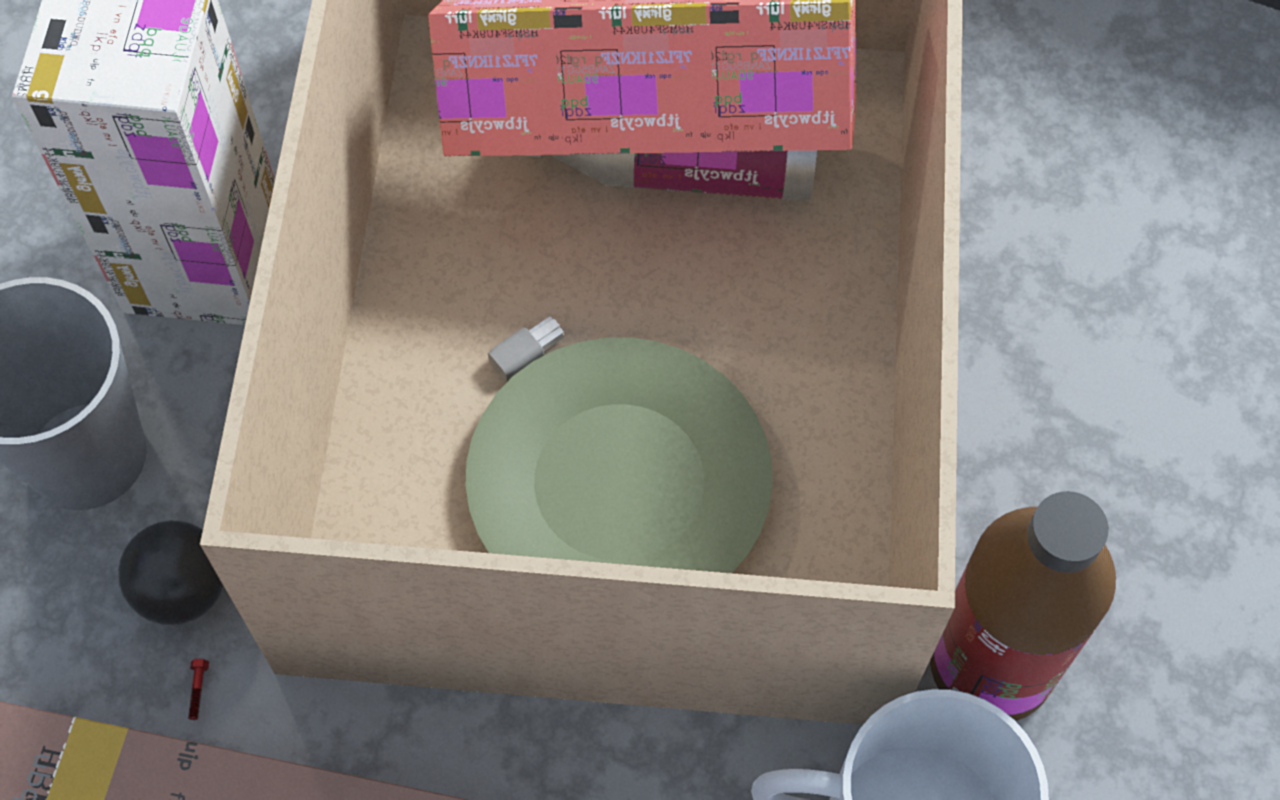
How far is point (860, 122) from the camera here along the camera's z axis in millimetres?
1022

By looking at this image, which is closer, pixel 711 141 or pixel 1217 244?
pixel 711 141

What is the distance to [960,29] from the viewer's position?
84.4 centimetres

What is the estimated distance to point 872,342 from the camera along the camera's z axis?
0.96 m

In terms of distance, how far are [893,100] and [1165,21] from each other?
0.560 ft

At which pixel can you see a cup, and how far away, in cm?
(56, 386), 92.4 cm

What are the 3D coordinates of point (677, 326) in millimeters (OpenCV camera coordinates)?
(20, -39, 965)

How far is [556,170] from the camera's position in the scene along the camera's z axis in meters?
1.01

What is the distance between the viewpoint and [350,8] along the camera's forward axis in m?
0.90

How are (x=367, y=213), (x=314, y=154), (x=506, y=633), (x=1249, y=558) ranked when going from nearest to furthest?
(x=506, y=633) → (x=314, y=154) → (x=1249, y=558) → (x=367, y=213)

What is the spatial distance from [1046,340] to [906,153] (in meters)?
0.12

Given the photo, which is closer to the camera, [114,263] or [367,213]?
[114,263]

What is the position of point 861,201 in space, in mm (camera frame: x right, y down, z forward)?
(121, -108, 1000)

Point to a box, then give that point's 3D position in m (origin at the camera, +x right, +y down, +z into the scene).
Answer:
[643,76], at (0.002, -0.155, 0.879)

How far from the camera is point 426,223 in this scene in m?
0.99

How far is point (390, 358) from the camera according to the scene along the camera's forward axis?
37.64 inches

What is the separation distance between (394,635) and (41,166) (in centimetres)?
37.6

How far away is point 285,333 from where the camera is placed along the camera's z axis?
821 millimetres

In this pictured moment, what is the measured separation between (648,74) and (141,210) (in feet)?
0.82
